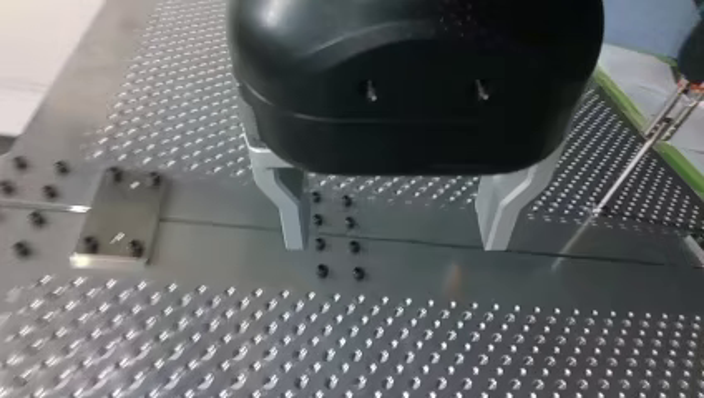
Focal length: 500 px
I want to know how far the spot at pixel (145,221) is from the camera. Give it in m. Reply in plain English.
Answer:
The spot at pixel (145,221) is at a depth of 0.390 m.
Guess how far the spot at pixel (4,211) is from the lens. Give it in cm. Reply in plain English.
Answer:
Relative to the camera, the spot at pixel (4,211) sits at a depth of 37.0 cm.
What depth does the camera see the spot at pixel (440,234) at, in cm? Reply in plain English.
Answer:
From where the picture was taken, the spot at pixel (440,234) is about 48.0 cm away.
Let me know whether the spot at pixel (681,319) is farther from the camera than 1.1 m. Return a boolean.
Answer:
False
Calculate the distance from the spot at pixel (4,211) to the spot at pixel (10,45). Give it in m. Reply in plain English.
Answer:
The distance separating the spot at pixel (4,211) and the spot at pixel (10,45) is roughly 0.255 m.
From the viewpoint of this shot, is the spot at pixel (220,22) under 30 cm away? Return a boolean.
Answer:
False
